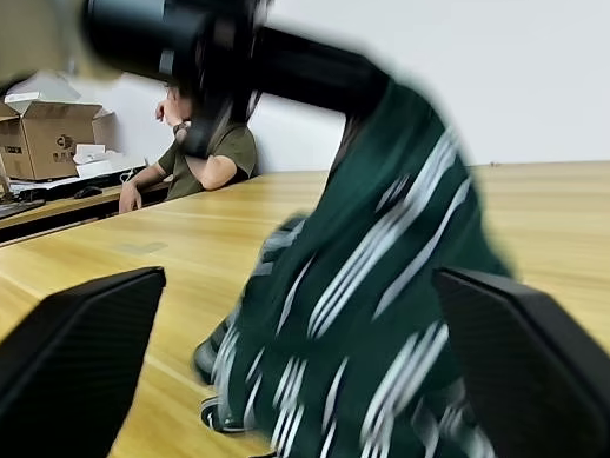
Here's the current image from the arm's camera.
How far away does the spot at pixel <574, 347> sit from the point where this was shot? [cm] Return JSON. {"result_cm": 6}
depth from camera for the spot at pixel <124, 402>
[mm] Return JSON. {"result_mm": 81}
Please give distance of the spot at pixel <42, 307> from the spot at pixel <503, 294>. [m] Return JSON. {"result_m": 0.09}
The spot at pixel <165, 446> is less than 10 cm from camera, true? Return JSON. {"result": false}
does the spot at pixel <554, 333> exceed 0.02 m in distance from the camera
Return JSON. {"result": true}
